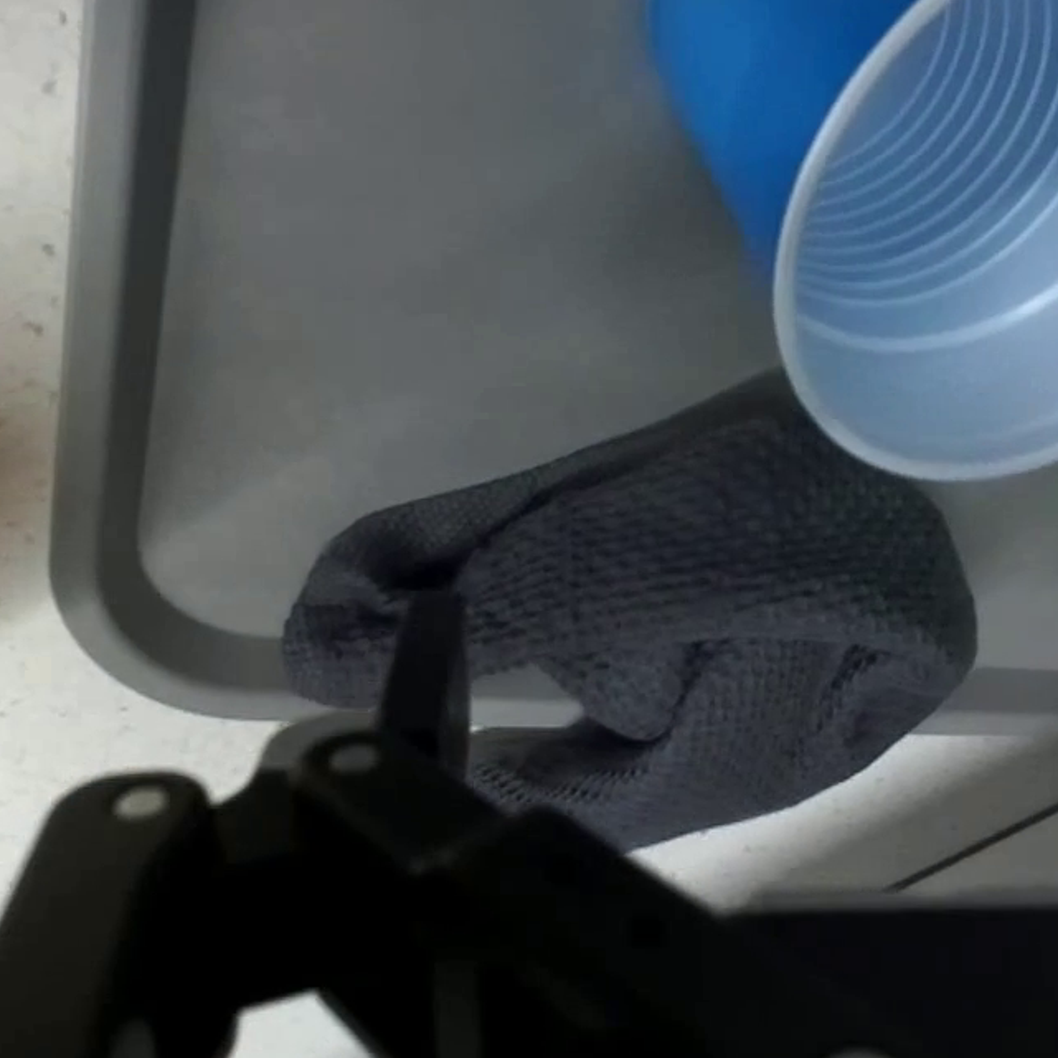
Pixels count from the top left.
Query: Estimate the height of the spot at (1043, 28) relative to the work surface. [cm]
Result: approx. 6.5 centimetres
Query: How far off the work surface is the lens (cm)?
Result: approx. 26.6 centimetres
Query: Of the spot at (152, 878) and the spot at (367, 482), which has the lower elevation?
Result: the spot at (367, 482)
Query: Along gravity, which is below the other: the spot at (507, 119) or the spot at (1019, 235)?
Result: the spot at (507, 119)
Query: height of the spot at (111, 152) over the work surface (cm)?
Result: approx. 1.7 centimetres
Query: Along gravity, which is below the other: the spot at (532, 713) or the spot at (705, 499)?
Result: the spot at (532, 713)
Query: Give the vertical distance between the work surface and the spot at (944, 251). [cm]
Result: approx. 7.2 centimetres
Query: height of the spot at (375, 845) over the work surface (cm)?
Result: approx. 20.3 centimetres
